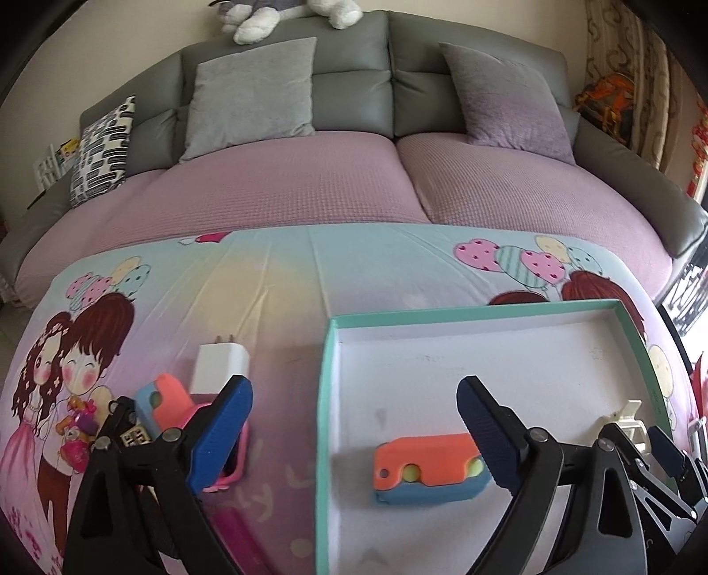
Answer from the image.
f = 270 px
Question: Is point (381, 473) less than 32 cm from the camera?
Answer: Yes.

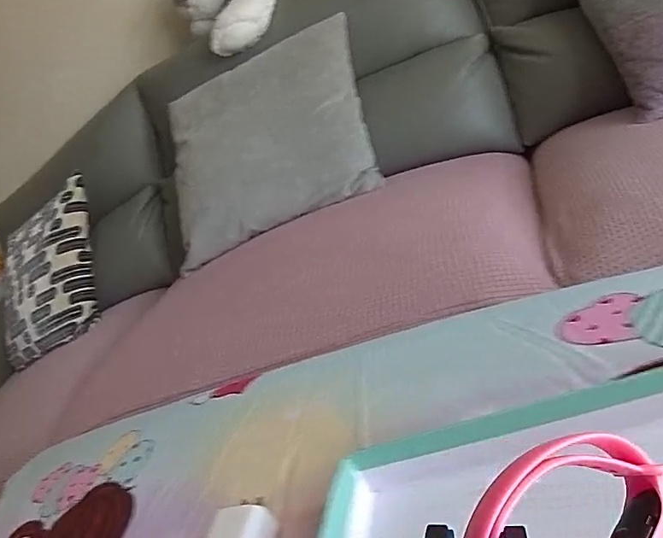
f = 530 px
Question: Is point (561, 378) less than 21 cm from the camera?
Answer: No.

